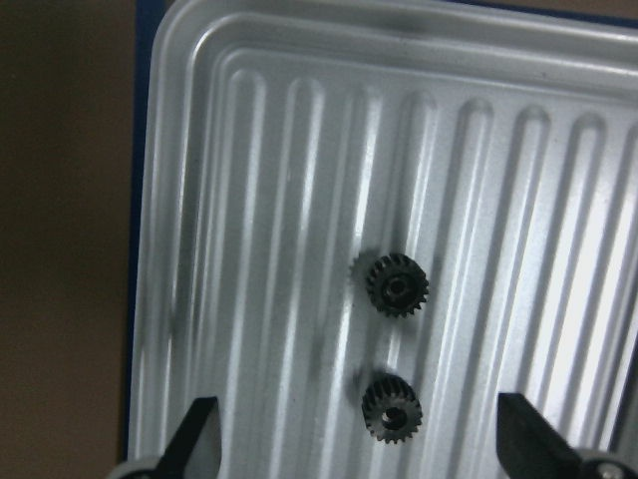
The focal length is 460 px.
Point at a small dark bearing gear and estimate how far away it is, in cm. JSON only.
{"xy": [397, 283], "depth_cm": 16.4}
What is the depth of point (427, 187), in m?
0.166
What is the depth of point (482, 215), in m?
0.168
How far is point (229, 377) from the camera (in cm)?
17.9
